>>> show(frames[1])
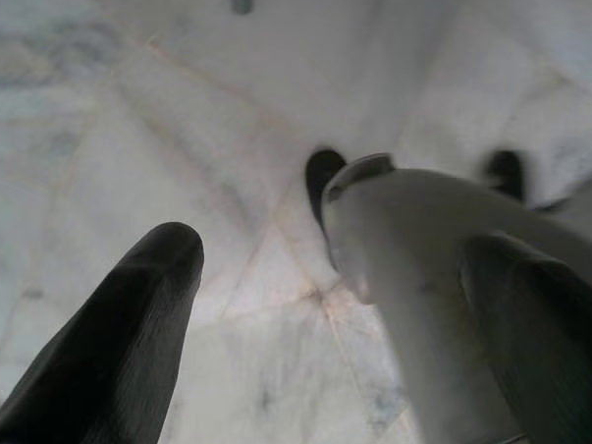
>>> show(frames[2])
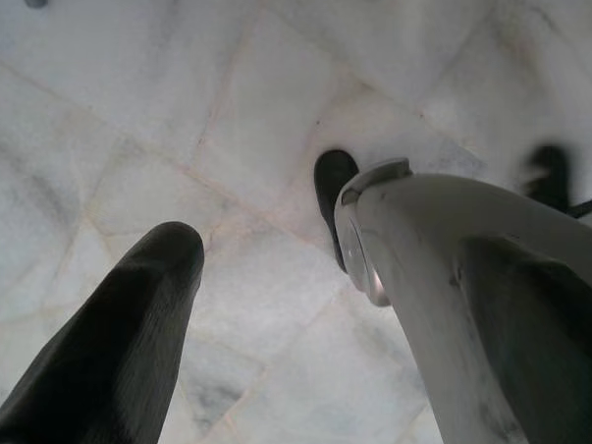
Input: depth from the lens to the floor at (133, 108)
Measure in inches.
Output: 22.6 inches, roughly.
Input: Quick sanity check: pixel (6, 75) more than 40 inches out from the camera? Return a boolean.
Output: false
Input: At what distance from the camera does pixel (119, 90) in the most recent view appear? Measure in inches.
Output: Around 22.5 inches.
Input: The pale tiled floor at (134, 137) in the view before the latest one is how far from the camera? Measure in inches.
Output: I'd estimate 22.6 inches.
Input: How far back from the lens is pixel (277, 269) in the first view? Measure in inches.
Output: Approximately 24.2 inches.
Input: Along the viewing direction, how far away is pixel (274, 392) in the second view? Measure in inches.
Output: Its depth is about 26.3 inches.
